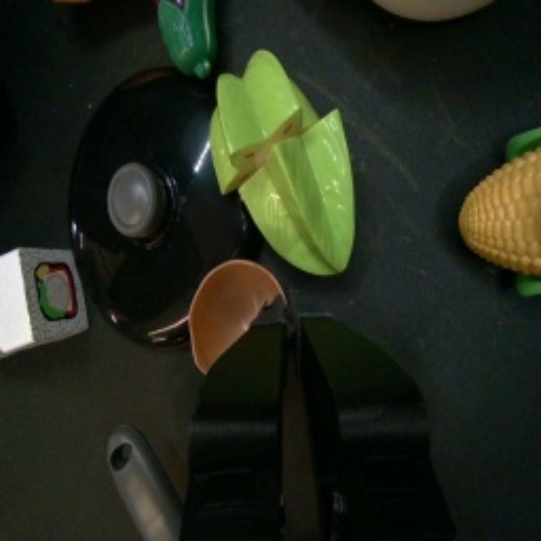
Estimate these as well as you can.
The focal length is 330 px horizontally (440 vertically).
Question: Check whether the distance from the camera to the spot at pixel 11,292 is below 10 cm.
[1] Yes [2] No
Answer: [2]

Question: Say which is more distant from the camera: the spot at pixel 9,191 or the spot at pixel 182,368.
[1] the spot at pixel 182,368 [2] the spot at pixel 9,191
Answer: [2]

Question: What's the camera's distance to the spot at pixel 419,370?
[1] 32.3 cm [2] 22.3 cm [3] 47.0 cm [4] 15.3 cm
Answer: [4]

